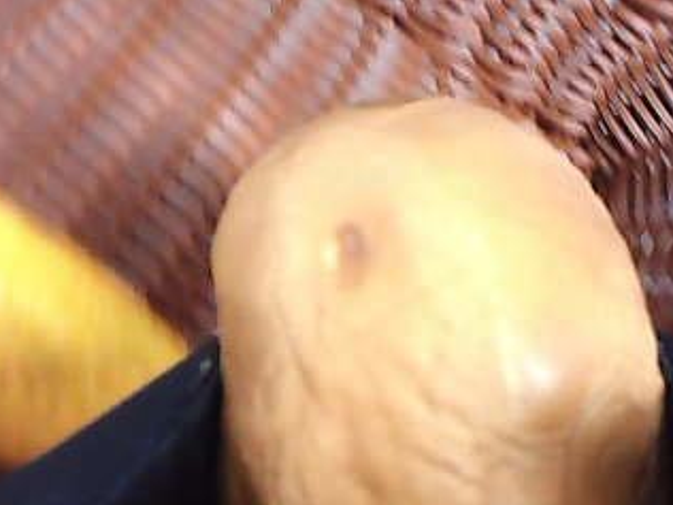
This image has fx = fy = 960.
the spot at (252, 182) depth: 14 cm
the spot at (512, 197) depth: 12 cm
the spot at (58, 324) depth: 20 cm
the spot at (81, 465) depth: 12 cm
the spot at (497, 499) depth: 12 cm
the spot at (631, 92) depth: 26 cm
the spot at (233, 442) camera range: 13 cm
